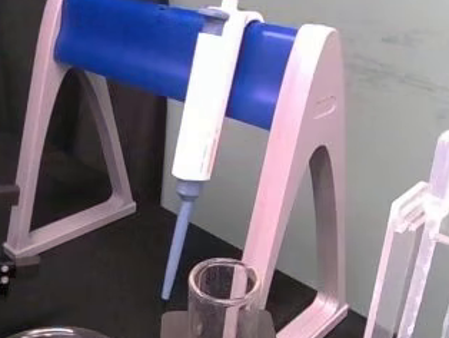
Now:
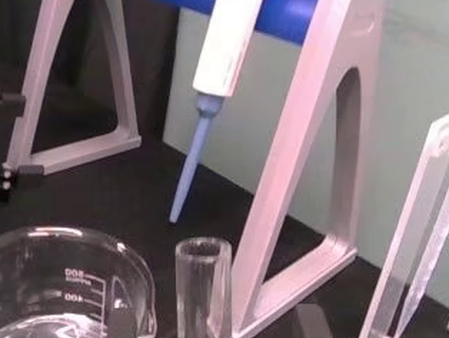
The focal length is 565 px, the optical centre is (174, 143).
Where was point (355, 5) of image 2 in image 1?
[314, 93]
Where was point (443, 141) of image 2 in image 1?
[406, 217]
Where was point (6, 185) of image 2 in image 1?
[4, 279]
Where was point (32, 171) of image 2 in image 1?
[28, 262]
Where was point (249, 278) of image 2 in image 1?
out of view
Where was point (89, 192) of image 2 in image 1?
[88, 265]
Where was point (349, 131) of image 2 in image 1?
[326, 199]
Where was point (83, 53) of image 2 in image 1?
[78, 116]
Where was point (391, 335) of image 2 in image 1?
out of view
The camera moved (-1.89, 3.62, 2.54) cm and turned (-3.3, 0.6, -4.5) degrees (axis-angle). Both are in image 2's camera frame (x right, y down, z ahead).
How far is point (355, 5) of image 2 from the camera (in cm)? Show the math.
In image 1: (314, 93)
Lens distortion: small
With the camera's turn undone = (314, 93) rotated by (3.3, -0.6, 4.5) degrees = (313, 71)
Disparity in y = 71 - 5 = 66 px
Pixels from centre = 71 - 143 = -72 px
Depth = (focal length * move down - pixels from centre * move ahead) / disparity = (565 * 3.62 - (-72) * 2.54) / 66 = (2045.3 - (-182.88)) / 66 = 2228.18 / 66 = 33.8 cm
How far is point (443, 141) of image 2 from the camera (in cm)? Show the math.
In image 1: (406, 217)
Lens distortion: small
With the camera's turn undone = (406, 217) rotated by (3.3, -0.6, 4.5) degrees = (392, 201)
Disparity in y = 201 - 141 = 60 px
Pixels from centre = 201 - 143 = 58 px
Depth = (focal length * move down - pixels from centre * move ahead) / disparity = (565 * 3.62 - 58 * 2.54) / 60 = (2045.3 - 147.32) / 60 = 1897.98 / 60 = 31.6 cm
